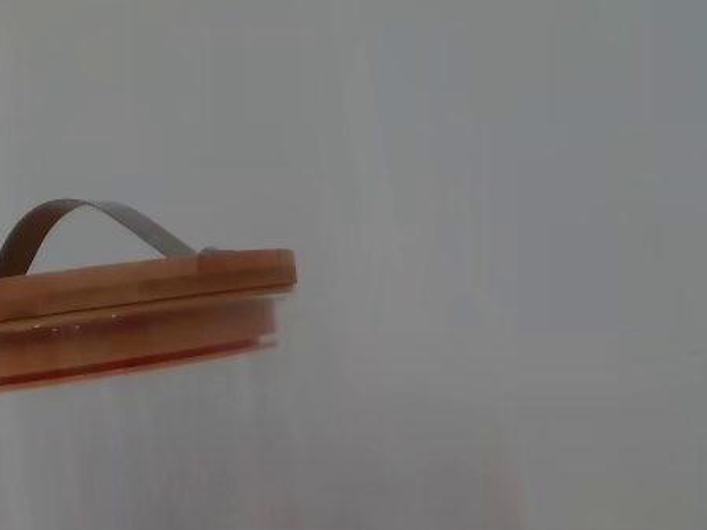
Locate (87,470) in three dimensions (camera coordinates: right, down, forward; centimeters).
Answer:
(-10.6, 8.2, 37.9)

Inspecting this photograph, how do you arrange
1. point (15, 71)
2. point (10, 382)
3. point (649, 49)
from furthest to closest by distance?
point (15, 71), point (649, 49), point (10, 382)

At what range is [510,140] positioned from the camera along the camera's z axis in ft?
1.425

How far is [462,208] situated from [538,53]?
0.246 feet

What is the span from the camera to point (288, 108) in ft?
1.612

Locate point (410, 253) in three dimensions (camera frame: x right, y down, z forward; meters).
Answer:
(0.027, -0.005, 0.460)

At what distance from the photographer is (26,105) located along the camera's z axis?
23.34 inches

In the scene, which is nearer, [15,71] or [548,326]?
[548,326]

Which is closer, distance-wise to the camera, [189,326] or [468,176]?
[189,326]

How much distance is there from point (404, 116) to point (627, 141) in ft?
0.341

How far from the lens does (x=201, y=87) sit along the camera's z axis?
52.0 cm

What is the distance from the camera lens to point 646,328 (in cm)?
41.2

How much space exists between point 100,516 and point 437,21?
0.868ft

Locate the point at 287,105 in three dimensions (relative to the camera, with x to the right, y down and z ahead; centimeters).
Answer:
(-3.4, -8.1, 49.1)

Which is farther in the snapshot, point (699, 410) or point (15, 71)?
point (15, 71)

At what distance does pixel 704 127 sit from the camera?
15.69 inches

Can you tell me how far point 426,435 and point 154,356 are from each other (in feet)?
0.647

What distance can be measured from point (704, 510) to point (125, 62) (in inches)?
14.94

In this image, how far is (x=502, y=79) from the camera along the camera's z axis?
435 millimetres

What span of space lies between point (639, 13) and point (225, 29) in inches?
8.38

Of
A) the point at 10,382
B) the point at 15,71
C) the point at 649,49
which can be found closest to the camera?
the point at 10,382

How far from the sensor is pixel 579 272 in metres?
0.423

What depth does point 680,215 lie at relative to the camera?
0.404 metres
